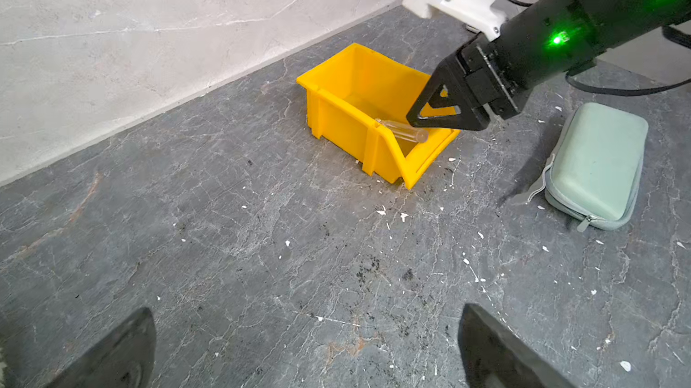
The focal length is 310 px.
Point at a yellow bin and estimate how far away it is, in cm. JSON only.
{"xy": [361, 87], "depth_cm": 45.3}
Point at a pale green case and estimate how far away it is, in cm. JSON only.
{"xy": [591, 174], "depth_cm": 33.8}
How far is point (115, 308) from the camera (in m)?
0.296
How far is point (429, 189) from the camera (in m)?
0.377
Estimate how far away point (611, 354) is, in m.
0.260
